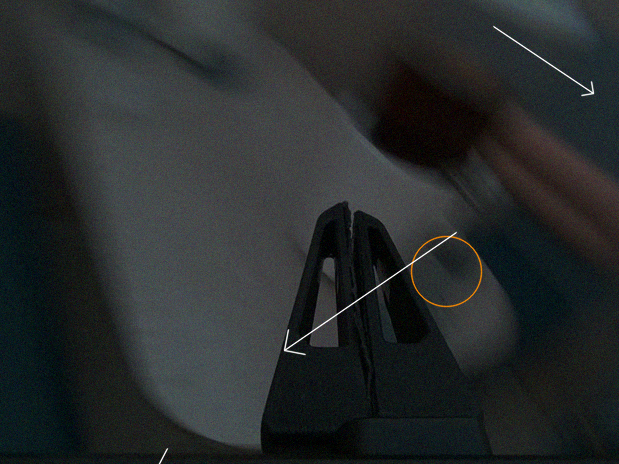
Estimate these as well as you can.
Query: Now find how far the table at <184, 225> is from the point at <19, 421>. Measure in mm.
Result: 397 mm
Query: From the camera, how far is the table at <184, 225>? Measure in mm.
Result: 671 mm
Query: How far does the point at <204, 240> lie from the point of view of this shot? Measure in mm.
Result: 659 mm
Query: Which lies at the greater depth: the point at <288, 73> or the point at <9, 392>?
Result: the point at <288, 73>
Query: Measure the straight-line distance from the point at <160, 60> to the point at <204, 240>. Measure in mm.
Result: 615 mm
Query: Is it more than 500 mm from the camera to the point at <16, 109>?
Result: yes
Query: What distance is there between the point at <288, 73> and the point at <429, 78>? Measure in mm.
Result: 822 mm
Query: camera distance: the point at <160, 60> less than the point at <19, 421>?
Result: no
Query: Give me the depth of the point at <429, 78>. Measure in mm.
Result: 471 mm
